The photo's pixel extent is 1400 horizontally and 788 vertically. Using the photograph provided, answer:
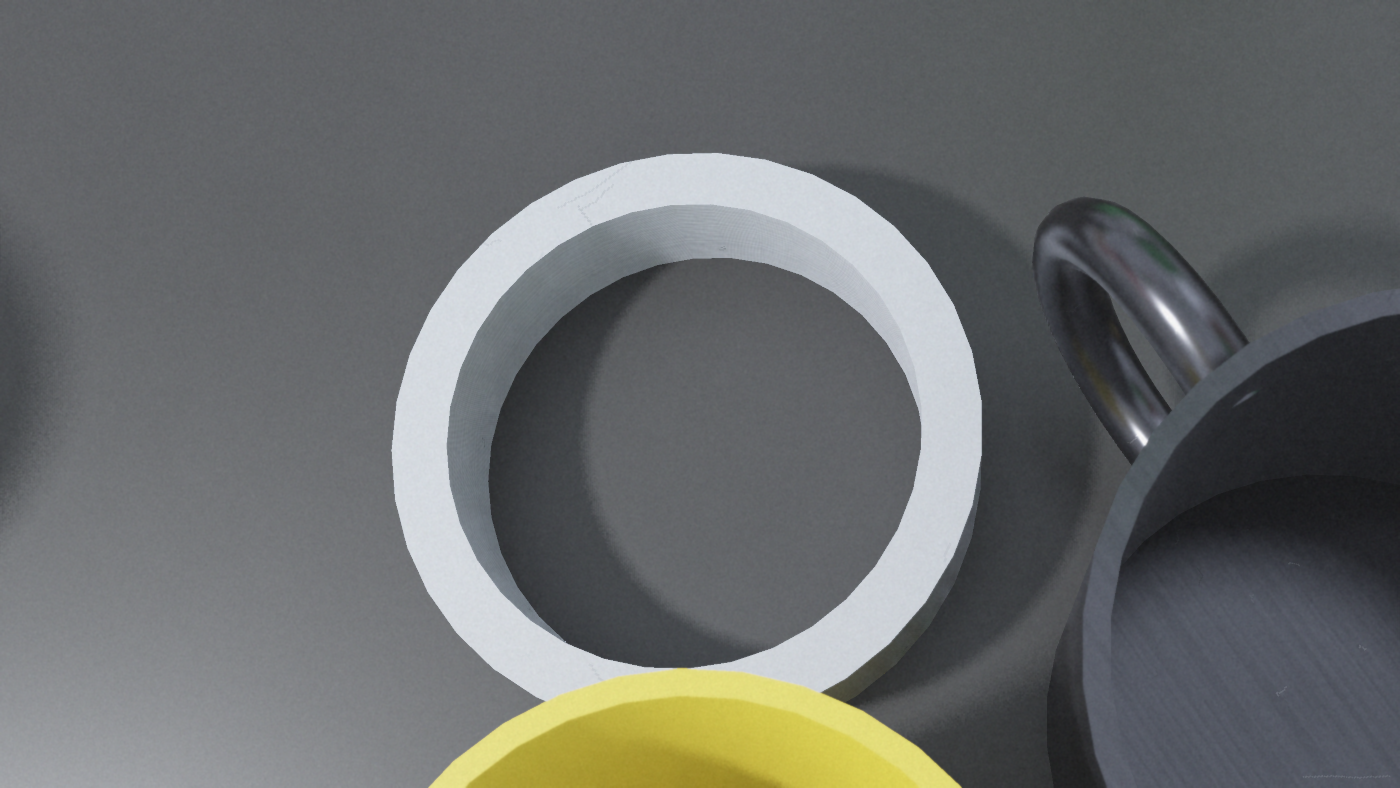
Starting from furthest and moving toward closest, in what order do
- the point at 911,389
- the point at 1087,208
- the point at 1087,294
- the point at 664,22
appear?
the point at 664,22
the point at 911,389
the point at 1087,294
the point at 1087,208

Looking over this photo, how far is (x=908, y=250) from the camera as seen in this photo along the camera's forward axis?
257 mm

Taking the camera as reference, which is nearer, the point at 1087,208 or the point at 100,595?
the point at 1087,208

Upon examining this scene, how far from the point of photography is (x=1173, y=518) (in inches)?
10.14

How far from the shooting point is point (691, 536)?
0.27 meters

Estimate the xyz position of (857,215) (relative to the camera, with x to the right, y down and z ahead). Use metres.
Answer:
(0.025, -0.029, 0.260)

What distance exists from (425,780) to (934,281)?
0.12 meters

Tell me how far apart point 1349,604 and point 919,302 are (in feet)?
0.27

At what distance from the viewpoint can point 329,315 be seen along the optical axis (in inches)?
11.66

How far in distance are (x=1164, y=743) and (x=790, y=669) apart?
0.197ft

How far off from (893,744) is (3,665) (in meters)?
0.18

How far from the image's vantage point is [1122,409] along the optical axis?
0.798 ft

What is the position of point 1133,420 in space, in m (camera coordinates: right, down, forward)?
(0.065, 0.004, 0.243)

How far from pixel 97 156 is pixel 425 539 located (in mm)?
117

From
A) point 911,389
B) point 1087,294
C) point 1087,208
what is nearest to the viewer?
point 1087,208

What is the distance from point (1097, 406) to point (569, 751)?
0.10 metres

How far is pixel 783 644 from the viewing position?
242 mm

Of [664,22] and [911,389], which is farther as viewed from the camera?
[664,22]

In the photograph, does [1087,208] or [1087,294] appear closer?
[1087,208]

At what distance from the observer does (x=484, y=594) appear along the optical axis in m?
0.25

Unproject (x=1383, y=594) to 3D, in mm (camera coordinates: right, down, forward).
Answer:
(106, 31, 249)

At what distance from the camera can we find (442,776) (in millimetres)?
179

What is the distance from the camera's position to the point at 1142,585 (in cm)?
25.5
